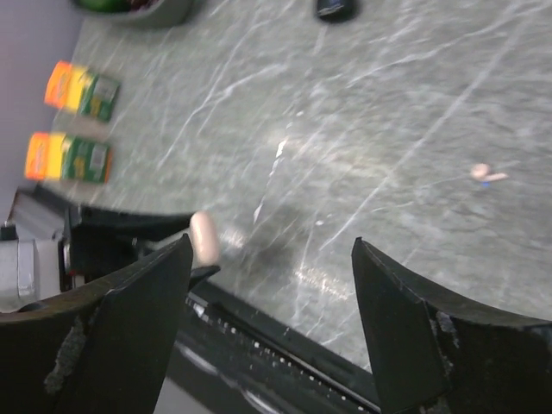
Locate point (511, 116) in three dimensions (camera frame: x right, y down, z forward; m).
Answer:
(0.230, -0.088, 0.336)

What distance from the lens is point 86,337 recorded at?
7.1cm

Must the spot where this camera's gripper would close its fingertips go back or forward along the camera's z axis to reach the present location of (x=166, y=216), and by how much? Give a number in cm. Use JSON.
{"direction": "forward", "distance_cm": 19.0}

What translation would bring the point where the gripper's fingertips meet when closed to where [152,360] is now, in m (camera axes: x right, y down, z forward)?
(-0.036, 0.031, -0.043)

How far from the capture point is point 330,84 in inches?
16.59

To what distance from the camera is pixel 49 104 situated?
2.226ft

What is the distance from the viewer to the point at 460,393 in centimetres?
6.3

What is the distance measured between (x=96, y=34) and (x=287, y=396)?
0.694 meters

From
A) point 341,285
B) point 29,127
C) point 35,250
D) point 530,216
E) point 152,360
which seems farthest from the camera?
point 29,127

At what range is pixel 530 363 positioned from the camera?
0.152 feet

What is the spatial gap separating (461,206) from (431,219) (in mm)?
32

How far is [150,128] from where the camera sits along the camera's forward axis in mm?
548

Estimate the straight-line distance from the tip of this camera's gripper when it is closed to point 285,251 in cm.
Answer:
28.3

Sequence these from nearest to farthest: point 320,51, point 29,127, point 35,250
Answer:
point 35,250 → point 320,51 → point 29,127

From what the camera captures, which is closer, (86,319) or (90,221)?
(86,319)

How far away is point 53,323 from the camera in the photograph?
6.2cm

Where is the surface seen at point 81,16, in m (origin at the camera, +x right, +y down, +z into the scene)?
(-0.401, -0.376, 0.670)

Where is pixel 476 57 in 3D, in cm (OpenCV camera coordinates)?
(20.5, -15.6, 35.4)

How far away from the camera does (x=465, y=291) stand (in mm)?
341

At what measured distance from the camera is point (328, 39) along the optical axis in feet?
1.403

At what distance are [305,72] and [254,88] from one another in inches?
3.04

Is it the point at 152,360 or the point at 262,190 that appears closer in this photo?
the point at 152,360

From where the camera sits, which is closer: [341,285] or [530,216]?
[530,216]

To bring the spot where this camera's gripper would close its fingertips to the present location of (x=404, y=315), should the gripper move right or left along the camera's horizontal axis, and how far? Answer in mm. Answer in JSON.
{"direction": "right", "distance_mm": 36}

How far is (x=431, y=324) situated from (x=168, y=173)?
0.505m

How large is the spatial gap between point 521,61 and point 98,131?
24.71 inches

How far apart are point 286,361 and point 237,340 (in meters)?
0.073
